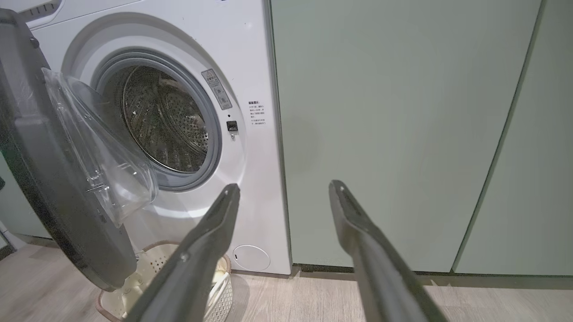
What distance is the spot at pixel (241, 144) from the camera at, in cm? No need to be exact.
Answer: 48 cm.
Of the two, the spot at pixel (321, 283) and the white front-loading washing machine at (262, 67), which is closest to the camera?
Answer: The white front-loading washing machine at (262, 67).
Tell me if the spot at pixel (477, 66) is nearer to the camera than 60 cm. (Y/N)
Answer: Y.
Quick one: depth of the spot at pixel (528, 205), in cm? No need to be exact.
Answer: 44 cm.
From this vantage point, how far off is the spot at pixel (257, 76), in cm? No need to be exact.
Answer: 39 cm.
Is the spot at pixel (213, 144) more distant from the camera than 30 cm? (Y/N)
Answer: Y.
